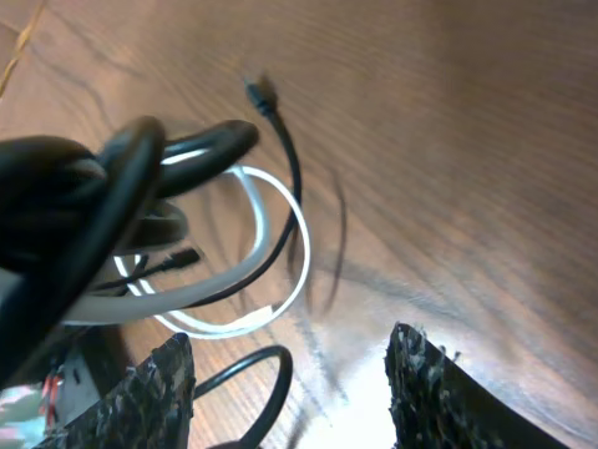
### So how far away from us is pixel (173, 115) in this picture?
36.0 cm

### Does pixel (432, 331) lie beyond 40 cm of the camera? (yes/no)
No

### what is distance of pixel (476, 125) to the camera
20.3 cm

### What's the depth to pixel (385, 99)?
23.7 cm

### What's the distance from my viewpoint to pixel (399, 304)?
20.5 cm

### What's the camera depth reading for pixel (261, 319)?
25.3 cm

